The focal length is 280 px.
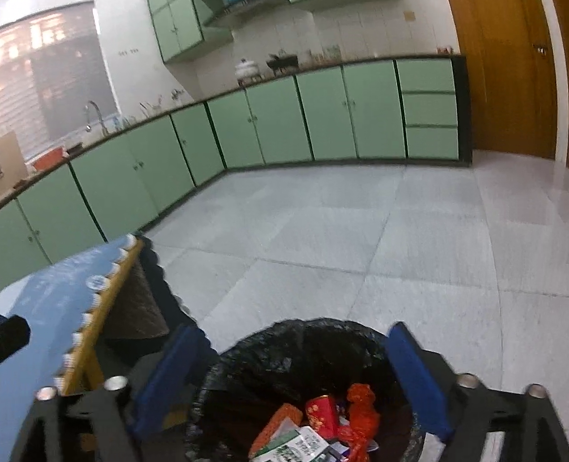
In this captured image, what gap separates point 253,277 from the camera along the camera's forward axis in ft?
3.670

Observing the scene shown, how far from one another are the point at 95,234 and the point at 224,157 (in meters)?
1.426

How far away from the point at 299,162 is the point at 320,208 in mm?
854

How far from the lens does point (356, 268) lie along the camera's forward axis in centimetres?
100.4

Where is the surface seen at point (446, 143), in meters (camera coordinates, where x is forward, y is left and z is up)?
(1.550, -1.075, 0.603)

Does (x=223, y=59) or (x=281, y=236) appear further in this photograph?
(x=223, y=59)

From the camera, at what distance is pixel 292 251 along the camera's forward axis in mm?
1219

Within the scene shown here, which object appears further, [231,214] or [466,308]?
[231,214]

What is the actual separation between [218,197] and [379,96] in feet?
4.645

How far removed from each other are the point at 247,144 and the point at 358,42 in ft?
4.447

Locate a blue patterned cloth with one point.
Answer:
[45,299]

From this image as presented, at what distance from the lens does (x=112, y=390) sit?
64mm

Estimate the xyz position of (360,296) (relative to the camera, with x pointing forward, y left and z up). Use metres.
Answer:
(0.880, -0.256, -0.216)

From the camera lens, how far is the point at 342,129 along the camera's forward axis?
1882 mm

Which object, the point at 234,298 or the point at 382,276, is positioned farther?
the point at 234,298

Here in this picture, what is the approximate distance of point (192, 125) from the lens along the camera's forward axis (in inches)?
87.70

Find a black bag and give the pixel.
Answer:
(291, 340)

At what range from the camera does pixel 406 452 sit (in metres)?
0.219

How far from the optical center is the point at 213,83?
108.00 inches

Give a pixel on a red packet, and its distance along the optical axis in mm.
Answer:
[322,411], 412 mm
